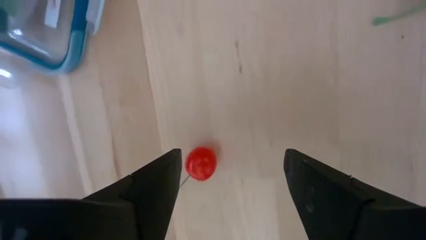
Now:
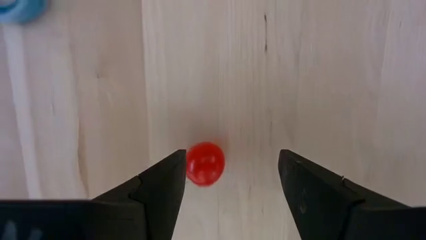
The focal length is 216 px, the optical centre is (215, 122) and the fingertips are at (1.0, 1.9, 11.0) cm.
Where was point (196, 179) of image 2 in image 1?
[195, 175]
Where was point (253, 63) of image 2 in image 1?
[232, 82]
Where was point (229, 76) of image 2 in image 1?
[216, 94]
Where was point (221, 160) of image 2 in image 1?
[213, 160]
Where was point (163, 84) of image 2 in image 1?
[167, 105]
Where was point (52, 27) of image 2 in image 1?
[87, 72]
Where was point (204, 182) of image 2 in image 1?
[201, 177]
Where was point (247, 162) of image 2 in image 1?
[237, 160]
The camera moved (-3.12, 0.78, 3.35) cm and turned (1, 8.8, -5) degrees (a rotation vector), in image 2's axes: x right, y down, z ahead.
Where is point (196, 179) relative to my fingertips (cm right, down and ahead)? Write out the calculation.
Match in image 1: (195, 175)
Lens distortion: small
Corrected for the turn = (195, 175) rotated by (-1, -8.8, 5) degrees = (156, 177)
Parallax in x = 156 - 196 = -40 px
Pixels from centre = 156 - 215 = -59 px
Depth = (focal length * move right - pixels from centre * move ahead) / parallax = (216 * (-3.12) - (-59) * 3.35) / (-40) = (-673.92 - (-197.65)) / (-40) = -476.27 / (-40) = 11.9 cm
Right of the camera = (x - centre x) * depth / focal length = (196 - 215) * 11.9 / 216 = -1.0 cm
Down from the camera = (y - centre y) * depth / focal length = (179 - 122) * 11.9 / 216 = 3.1 cm
Offset = (right, down, depth) - fingertips = (-1.0, 3.1, 11.9) - (1.0, 1.9, 11.0) = (-2.0, 1.2, 0.9) cm
Would the fingertips close on that exact spot? maybe
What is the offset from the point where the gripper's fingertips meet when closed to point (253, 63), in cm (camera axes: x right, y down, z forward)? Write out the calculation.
Match in image 1: (232, 82)
Lens distortion: small
Corrected for the turn = (232, 82) rotated by (-1, -8.8, 5) degrees = (202, 86)
Parallax in x = 202 - 253 = -51 px
Pixels from centre = 202 - 215 = -13 px
Depth = (focal length * move right - pixels from centre * move ahead) / parallax = (216 * (-3.12) - (-13) * 3.35) / (-51) = (-673.92 - (-43.55)) / (-51) = -630.37 / (-51) = 12.4 cm
Right of the camera = (x - centre x) * depth / focal length = (253 - 215) * 12.4 / 216 = 2.2 cm
Down from the camera = (y - centre y) * depth / focal length = (63 - 122) * 12.4 / 216 = -3.4 cm
Offset = (right, down, depth) - fingertips = (2.2, -3.4, 12.4) - (1.0, 1.9, 11.0) = (1.2, -5.3, 1.4) cm
Would the fingertips close on that exact spot? no
